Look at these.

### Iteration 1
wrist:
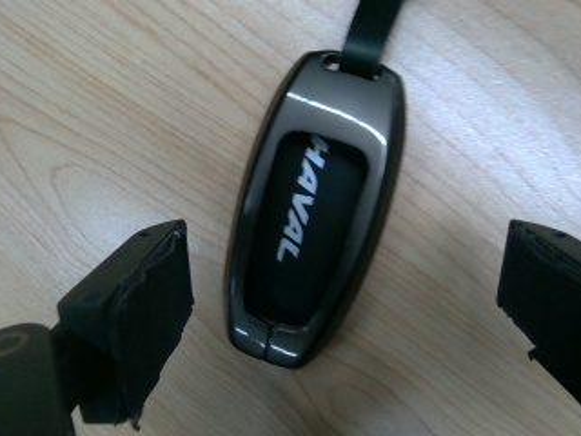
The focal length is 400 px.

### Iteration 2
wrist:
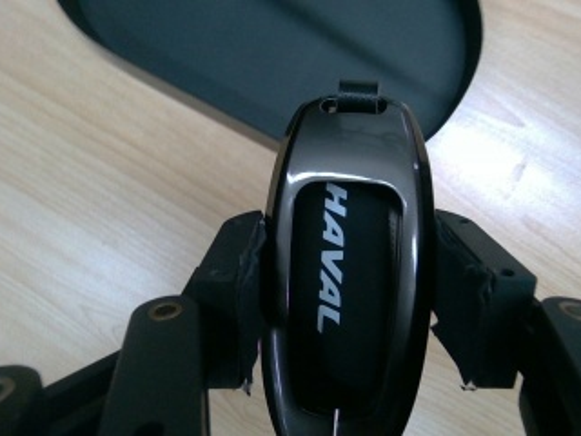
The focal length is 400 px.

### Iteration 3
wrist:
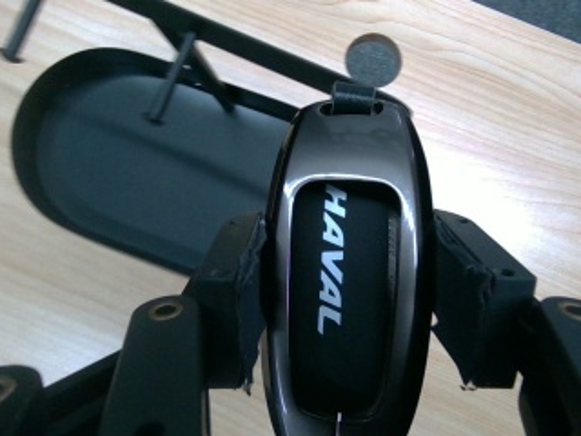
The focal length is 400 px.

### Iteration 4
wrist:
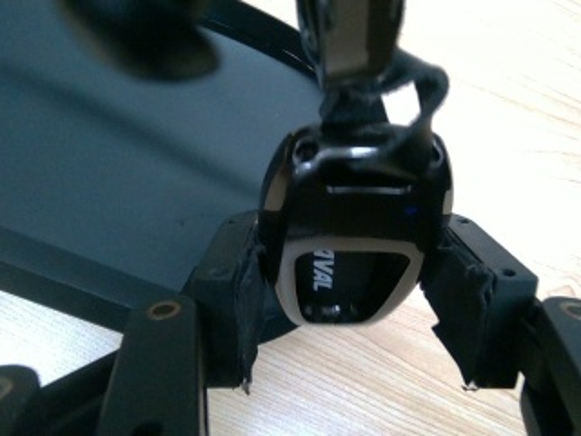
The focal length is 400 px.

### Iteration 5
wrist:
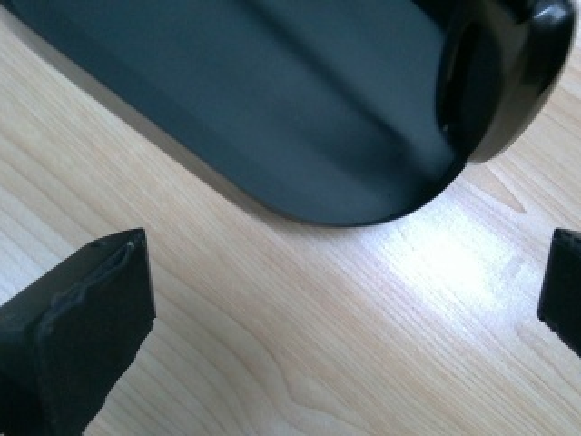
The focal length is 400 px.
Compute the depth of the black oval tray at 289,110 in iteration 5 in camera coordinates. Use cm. 21.8 cm
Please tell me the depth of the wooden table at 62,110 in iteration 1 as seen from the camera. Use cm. 13.9 cm
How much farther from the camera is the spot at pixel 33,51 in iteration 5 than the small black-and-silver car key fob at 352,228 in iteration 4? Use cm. 13.9 cm
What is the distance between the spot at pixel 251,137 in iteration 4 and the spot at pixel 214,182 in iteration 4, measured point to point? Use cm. 3.0 cm
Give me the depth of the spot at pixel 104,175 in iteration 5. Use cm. 21.6 cm
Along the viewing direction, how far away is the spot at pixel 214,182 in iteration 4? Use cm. 20.2 cm
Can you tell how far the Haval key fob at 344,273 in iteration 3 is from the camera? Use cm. 8.3 cm
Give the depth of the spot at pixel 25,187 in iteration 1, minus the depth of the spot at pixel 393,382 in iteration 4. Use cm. -6.3 cm
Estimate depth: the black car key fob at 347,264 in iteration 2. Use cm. 8.1 cm
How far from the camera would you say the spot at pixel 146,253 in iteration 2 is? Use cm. 30.5 cm
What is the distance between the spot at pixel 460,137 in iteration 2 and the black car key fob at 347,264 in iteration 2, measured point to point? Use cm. 22.1 cm
